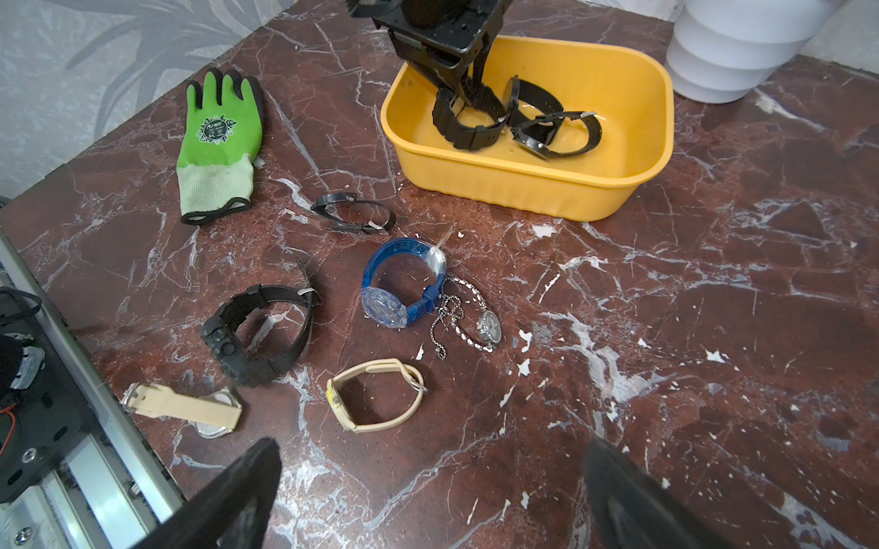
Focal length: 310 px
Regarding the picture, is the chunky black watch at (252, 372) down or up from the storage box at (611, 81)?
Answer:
Down
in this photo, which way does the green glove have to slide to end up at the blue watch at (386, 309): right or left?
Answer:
Right
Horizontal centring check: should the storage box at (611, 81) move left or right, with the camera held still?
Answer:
Left
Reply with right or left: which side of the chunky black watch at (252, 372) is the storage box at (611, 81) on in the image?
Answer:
Right
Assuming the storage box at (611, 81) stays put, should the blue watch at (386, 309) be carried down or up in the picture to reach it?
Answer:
Up
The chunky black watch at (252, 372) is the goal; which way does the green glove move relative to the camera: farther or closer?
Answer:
Closer
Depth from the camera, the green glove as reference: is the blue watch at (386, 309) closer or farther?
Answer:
Closer
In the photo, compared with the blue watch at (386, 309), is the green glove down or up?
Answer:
Up
